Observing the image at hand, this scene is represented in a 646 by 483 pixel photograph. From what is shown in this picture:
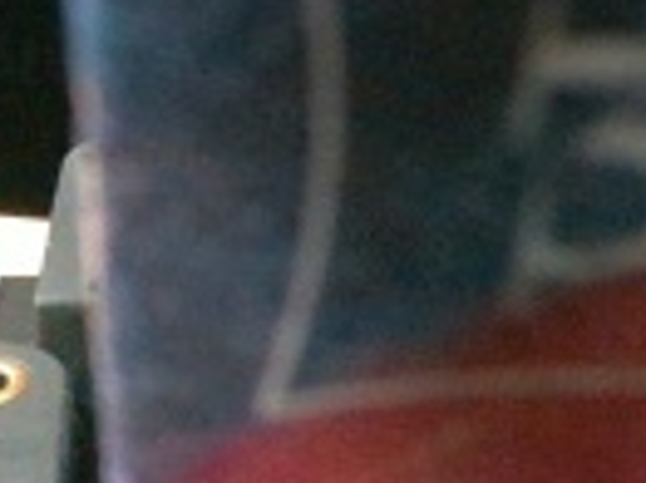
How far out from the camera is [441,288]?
0.05m

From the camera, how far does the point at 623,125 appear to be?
43mm

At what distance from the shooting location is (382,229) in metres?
0.04

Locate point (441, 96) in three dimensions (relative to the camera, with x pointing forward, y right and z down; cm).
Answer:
(4.2, 0.4, -0.6)

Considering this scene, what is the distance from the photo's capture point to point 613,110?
0.04m

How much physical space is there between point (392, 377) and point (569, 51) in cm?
1.6

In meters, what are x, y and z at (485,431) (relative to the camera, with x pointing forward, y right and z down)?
(0.049, 0.007, 0.008)

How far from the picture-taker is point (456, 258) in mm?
45

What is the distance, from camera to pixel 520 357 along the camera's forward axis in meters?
0.05

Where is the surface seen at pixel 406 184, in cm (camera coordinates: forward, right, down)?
(4.4, 0.3, -0.2)

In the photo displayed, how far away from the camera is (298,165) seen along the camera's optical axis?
4.3 centimetres

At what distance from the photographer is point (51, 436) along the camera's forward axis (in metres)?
0.07

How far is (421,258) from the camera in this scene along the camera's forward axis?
45mm
